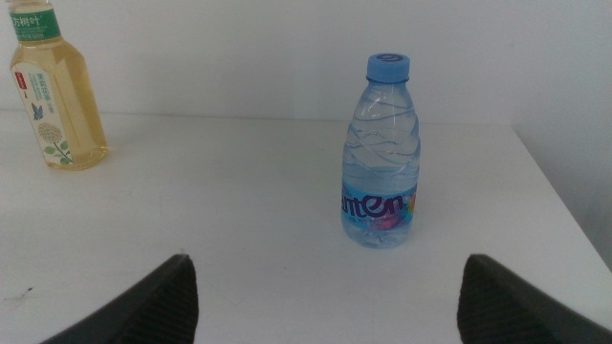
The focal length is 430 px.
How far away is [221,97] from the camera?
0.634 metres

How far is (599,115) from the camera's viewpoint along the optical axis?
586 mm

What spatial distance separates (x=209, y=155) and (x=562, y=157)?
49.6 centimetres

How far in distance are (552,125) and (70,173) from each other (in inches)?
24.72

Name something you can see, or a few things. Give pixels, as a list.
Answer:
- water bottle (382, 153)

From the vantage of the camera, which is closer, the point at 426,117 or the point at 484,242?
the point at 484,242

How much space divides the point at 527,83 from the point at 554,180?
0.163 metres

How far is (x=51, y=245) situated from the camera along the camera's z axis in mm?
391

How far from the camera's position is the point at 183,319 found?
0.108 m

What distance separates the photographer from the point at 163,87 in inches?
25.03

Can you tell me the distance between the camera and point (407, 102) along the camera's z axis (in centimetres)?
33.3

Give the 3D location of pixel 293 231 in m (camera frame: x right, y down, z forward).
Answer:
(-0.006, 0.054, 0.407)

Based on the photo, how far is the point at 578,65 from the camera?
55.7cm

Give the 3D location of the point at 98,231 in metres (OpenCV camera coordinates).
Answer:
(-0.189, 0.054, 0.408)

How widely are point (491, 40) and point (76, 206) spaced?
52.7 centimetres

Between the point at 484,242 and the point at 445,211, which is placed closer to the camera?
the point at 484,242

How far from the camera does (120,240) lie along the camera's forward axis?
1.299 ft

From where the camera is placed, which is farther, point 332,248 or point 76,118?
point 76,118
